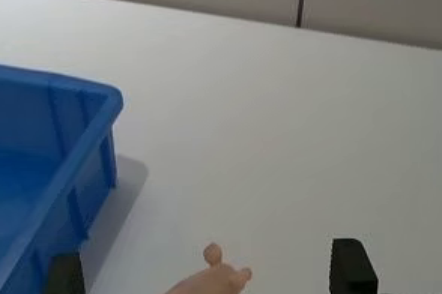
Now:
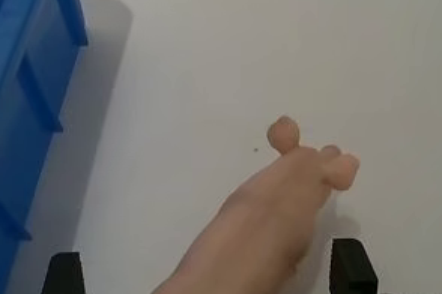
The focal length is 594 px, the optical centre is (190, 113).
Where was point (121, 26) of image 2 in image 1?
[139, 179]
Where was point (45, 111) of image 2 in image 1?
[80, 225]
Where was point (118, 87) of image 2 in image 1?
[129, 218]
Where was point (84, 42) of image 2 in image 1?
[114, 186]
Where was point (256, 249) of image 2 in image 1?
out of view
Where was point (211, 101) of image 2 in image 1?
[187, 235]
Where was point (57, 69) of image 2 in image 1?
[93, 200]
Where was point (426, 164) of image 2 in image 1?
out of view
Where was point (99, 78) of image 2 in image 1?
[119, 211]
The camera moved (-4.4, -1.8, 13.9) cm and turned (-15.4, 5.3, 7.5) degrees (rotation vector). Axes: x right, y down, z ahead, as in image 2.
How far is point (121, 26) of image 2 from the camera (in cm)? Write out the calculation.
In image 1: (139, 179)
Lens distortion: small
With the camera's turn undone = (139, 179) rotated by (15.4, -5.3, -7.5) degrees = (81, 28)
Disparity in x = 81 - 121 = -40 px
Pixels from centre = 81 - 190 = -109 px
Depth = (focal length * move right - pixels from centre * move ahead) / disparity = (594 * (-4.4) - (-109) * 13.9) / (-40) = (-2613.6 - (-1515.1)) / (-40) = -1098.5 / (-40) = 27.5 cm
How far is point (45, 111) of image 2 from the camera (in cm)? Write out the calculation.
In image 1: (80, 225)
Lens distortion: small
With the camera's turn undone = (80, 225) rotated by (15.4, -5.3, -7.5) degrees = (30, 82)
Disparity in y = 82 - 111 = -29 px
Pixels from centre = 82 - 113 = -31 px
Depth = (focal length * move down - pixels from centre * move ahead) / disparity = (594 * (-1.8) - (-31) * 13.9) / (-29) = (-1069.2 - (-430.9)) / (-29) = -638.3 / (-29) = 22.0 cm
